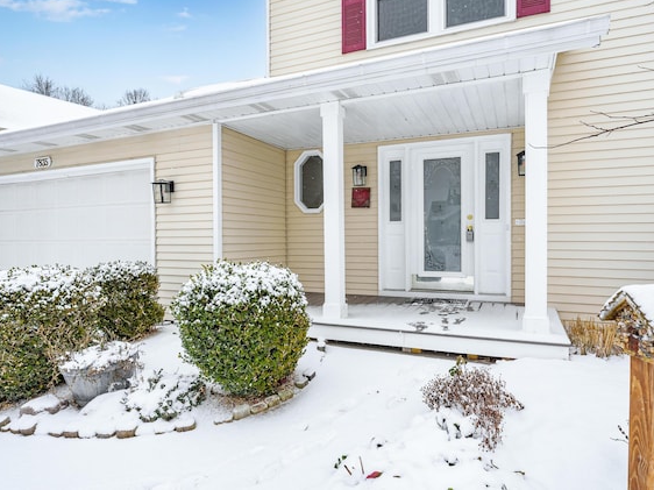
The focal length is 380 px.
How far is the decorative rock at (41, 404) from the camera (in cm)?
283.8
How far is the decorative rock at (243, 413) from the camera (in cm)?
267.4
